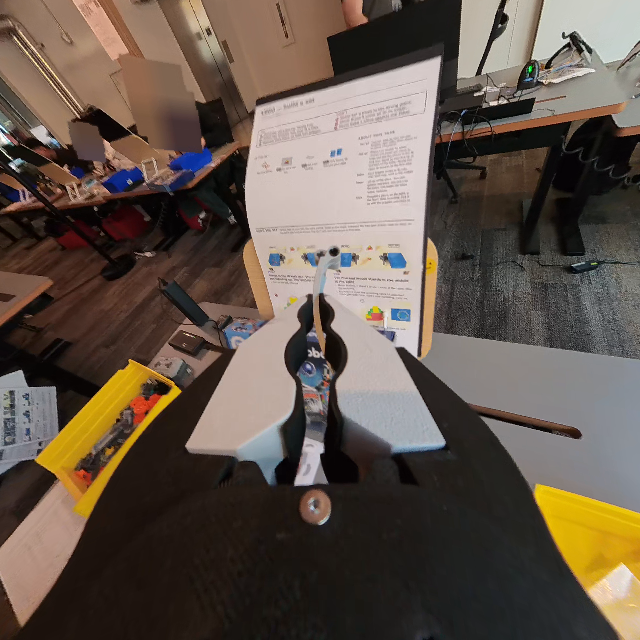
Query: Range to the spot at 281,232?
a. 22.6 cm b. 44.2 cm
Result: b
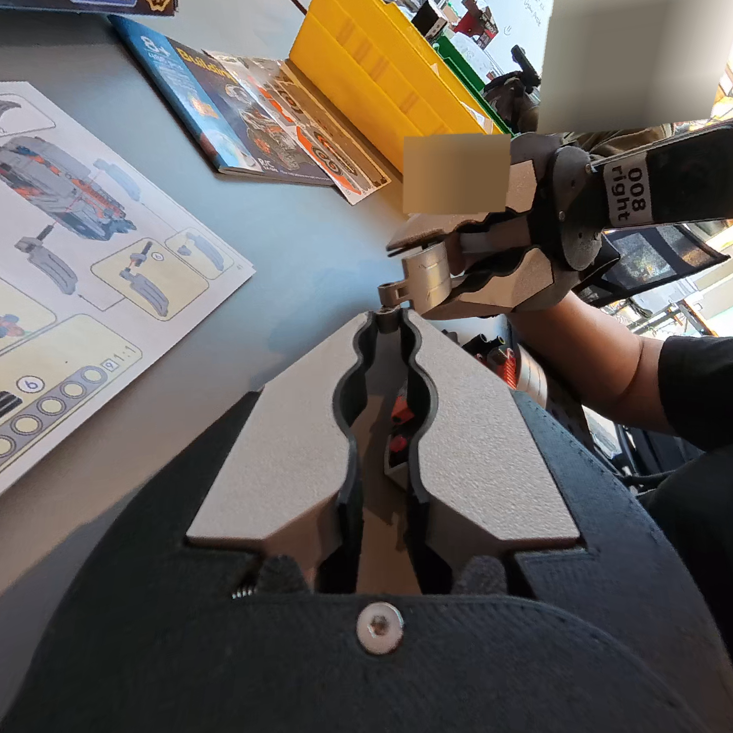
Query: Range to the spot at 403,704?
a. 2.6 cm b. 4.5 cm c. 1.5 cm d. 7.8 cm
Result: b
